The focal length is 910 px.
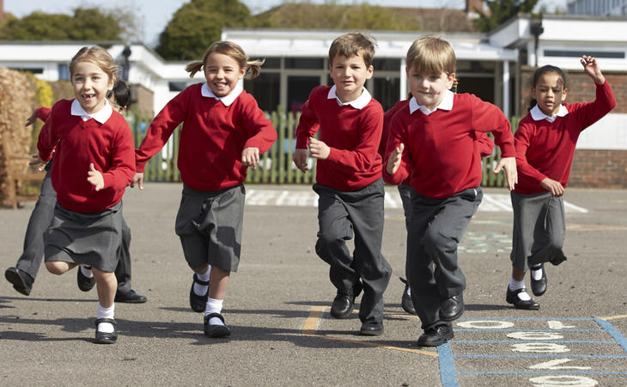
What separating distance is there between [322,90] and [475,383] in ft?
7.65

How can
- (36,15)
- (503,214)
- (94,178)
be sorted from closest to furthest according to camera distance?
1. (94,178)
2. (503,214)
3. (36,15)

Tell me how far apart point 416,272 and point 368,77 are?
4.29 feet

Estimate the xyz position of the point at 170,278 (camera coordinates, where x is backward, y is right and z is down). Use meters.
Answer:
(-8.41, -1.32, 0.78)

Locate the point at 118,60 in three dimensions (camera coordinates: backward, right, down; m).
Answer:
(-28.83, -6.16, -4.20)

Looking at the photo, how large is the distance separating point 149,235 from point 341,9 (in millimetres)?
53459

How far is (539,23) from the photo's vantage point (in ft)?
80.8

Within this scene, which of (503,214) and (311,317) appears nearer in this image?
(311,317)

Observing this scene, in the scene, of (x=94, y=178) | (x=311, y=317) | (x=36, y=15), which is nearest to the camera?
(x=94, y=178)

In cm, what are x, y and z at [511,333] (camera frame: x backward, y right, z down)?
(-588, 128, 90)

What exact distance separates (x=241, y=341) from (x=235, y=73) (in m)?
1.73

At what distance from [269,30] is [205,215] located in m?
22.5

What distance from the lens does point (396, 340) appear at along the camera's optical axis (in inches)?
228

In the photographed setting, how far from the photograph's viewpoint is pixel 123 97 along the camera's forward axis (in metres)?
7.63

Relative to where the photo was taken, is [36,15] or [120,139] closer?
[120,139]

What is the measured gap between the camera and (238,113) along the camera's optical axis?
5.92m

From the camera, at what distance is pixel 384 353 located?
5383 mm

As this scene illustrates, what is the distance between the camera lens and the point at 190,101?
5.98m

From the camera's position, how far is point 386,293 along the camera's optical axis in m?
7.68

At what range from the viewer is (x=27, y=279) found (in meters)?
6.51

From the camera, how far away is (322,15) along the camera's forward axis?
206 feet

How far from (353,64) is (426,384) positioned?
2166mm
